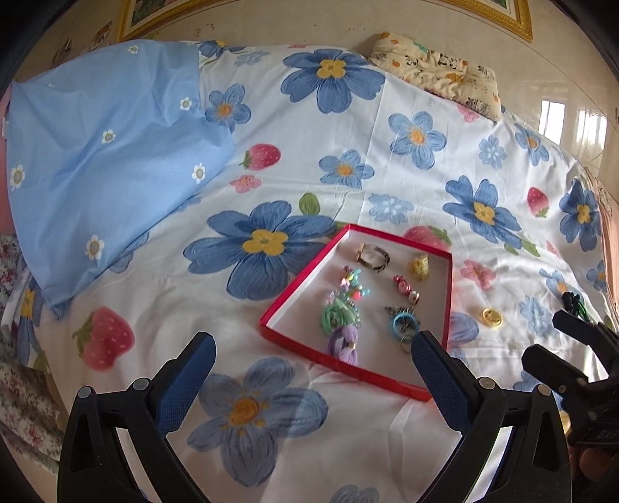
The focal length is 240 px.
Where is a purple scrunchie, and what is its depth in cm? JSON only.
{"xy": [347, 332], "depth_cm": 27.1}
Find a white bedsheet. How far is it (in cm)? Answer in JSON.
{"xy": [297, 432], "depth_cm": 17.1}
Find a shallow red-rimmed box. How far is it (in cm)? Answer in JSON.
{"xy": [293, 315], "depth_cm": 31.5}
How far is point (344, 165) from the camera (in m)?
0.60
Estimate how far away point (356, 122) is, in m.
0.55
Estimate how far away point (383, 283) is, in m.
0.37
